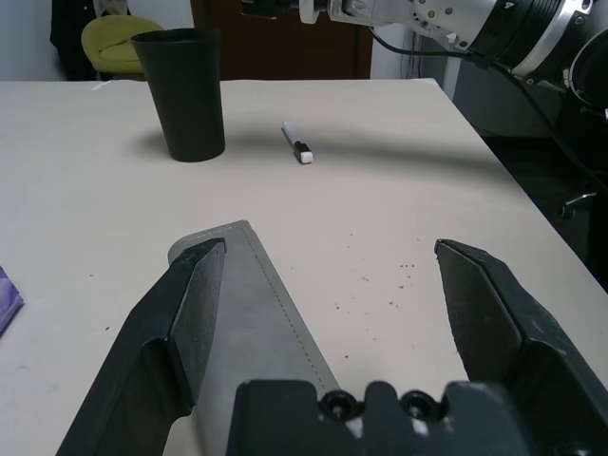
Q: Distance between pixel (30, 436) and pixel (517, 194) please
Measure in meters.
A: ~0.377 m.
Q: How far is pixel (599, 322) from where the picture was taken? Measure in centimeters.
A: ~21.2 cm.
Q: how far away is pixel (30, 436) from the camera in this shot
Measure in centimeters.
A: ~16.9 cm.
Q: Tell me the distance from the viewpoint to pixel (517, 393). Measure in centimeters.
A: ~8.0 cm.
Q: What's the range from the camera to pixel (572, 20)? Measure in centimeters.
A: ~27.0 cm.
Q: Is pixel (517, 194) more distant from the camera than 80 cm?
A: No.
